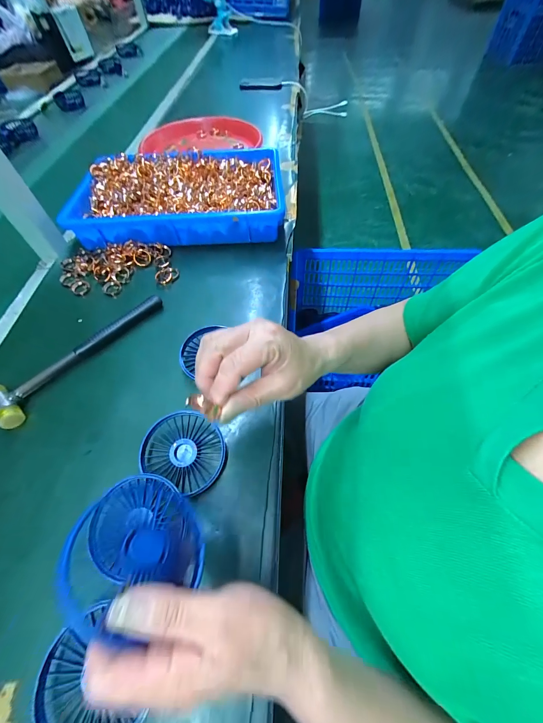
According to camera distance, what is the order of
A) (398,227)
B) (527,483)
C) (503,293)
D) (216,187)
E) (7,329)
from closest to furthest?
(527,483) → (503,293) → (7,329) → (216,187) → (398,227)

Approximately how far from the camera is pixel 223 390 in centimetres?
21.2

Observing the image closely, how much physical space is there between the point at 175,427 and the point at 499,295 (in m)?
0.325

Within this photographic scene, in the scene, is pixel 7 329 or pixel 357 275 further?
pixel 357 275

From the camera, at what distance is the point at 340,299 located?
1198 mm

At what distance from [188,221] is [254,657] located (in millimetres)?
509

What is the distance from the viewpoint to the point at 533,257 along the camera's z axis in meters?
0.201

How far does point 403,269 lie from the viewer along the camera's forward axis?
1056 millimetres

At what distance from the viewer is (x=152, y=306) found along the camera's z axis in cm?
42.3

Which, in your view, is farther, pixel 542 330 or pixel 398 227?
pixel 398 227

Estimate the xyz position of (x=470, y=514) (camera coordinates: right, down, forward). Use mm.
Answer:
(117, 90, 171)

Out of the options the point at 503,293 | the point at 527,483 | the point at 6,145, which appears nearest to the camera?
the point at 527,483

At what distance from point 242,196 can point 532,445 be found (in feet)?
1.834

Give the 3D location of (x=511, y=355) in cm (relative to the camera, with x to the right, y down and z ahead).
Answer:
(15.4, -0.4, 18.6)

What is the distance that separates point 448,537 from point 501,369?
11.1 centimetres

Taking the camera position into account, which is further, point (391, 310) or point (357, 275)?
point (357, 275)

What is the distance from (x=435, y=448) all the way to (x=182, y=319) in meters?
0.355

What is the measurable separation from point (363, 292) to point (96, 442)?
1070 millimetres

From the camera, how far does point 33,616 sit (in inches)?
9.88

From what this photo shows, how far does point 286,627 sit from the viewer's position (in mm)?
176

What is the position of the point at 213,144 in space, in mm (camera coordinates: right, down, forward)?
(-152, -565, 753)

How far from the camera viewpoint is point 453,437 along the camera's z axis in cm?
19.7

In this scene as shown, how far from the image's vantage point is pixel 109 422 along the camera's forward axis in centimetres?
34.3
